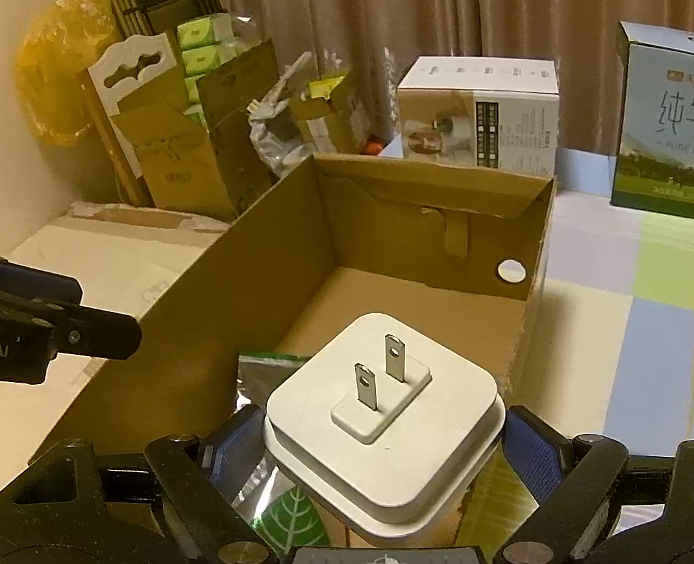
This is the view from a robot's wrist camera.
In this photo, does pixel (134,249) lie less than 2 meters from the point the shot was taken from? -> yes
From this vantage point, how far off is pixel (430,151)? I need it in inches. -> 21.4 inches
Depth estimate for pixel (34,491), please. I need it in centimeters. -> 6.7 centimeters
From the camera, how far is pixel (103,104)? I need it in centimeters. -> 114.3 centimeters
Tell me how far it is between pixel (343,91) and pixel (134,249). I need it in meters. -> 0.639 meters
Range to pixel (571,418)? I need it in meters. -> 0.319 meters
